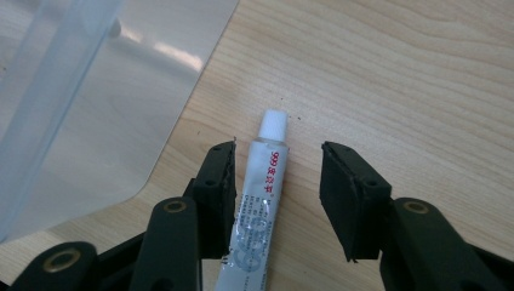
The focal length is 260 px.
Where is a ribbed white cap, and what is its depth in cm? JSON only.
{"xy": [273, 125], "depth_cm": 15.2}
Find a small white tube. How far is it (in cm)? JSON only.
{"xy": [241, 277], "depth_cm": 13.5}
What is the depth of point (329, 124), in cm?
15.7
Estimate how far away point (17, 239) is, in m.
0.166
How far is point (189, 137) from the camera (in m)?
0.162
